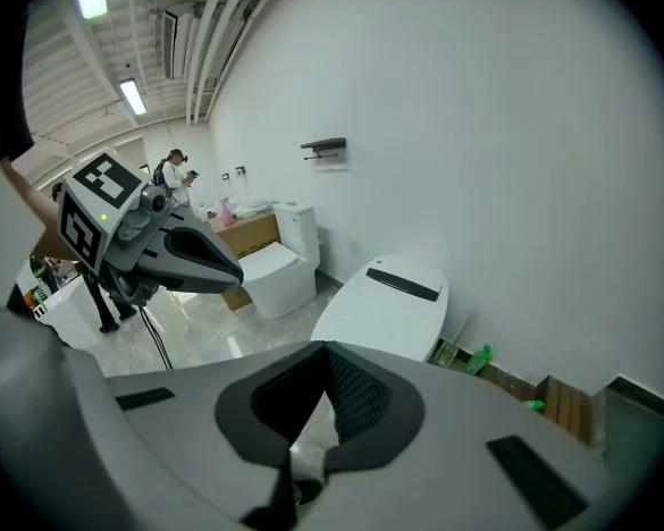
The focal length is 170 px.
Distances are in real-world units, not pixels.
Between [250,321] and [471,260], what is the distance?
1433mm

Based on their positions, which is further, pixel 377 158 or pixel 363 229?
pixel 363 229

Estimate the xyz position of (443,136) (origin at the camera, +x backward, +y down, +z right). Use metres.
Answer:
(-0.485, -0.477, 0.422)

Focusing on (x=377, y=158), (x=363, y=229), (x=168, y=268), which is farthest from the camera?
(x=363, y=229)

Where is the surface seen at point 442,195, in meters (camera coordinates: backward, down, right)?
(-0.596, -0.277, 0.445)

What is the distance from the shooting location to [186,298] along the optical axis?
1.466 metres

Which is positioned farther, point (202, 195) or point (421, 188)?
point (202, 195)

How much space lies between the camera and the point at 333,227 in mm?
1193

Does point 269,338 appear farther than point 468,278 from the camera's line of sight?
Yes

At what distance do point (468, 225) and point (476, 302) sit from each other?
1.180 ft

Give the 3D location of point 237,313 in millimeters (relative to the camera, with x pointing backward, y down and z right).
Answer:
(-1296, 406, -777)

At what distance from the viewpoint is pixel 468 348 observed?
0.758 m

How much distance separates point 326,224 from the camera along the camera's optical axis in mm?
1236

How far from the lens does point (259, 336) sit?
1110mm

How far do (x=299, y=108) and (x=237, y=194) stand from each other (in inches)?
92.84

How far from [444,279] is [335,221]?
762mm

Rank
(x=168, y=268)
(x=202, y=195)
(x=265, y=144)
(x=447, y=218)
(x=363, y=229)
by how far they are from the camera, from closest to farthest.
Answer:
(x=168, y=268) → (x=447, y=218) → (x=363, y=229) → (x=265, y=144) → (x=202, y=195)

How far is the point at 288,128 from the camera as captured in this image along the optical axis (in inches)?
41.97

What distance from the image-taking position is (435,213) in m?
0.652

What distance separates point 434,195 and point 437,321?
49.2 cm

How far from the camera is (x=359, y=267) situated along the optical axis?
116.7 centimetres

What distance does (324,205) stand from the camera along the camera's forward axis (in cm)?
116.7

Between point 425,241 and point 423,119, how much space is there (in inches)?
20.41
